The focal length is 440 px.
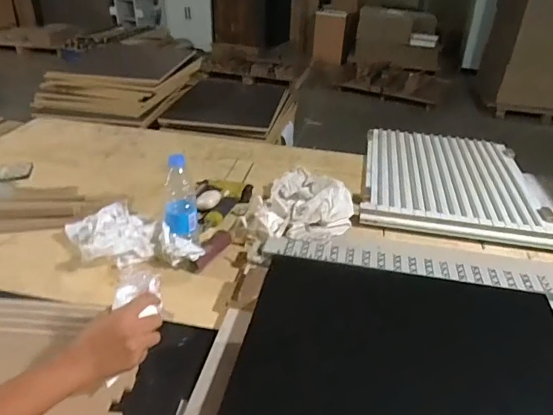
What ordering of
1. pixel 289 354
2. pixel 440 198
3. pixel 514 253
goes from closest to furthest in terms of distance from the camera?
pixel 289 354, pixel 514 253, pixel 440 198

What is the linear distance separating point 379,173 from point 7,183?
94.5 cm

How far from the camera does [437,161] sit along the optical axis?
1.341m

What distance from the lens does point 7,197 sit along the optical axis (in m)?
1.078

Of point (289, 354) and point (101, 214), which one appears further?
point (101, 214)

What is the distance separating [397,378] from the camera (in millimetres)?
698

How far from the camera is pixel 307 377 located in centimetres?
76.6

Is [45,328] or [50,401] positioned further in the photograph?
[45,328]

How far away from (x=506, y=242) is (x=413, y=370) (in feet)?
1.553

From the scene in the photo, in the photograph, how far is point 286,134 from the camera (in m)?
2.182

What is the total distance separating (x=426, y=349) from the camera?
69.0 cm

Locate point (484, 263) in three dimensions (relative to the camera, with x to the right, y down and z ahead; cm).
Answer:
(41.2, 11.1, 84.5)

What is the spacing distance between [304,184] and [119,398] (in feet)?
2.142

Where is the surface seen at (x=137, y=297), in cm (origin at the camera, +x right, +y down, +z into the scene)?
(-19.5, 12.7, 63.9)

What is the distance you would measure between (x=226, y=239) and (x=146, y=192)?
1.059ft

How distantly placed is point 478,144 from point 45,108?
1616 millimetres

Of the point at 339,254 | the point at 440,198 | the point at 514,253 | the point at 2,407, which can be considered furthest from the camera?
the point at 440,198

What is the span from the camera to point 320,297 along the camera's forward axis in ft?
2.600

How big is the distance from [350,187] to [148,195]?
0.533 meters

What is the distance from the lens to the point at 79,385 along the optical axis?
0.566 m

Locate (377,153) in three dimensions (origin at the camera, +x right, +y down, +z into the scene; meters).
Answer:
(0.319, -0.169, 1.363)

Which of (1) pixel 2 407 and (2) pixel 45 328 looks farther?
(2) pixel 45 328

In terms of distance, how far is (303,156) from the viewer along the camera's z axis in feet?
4.406
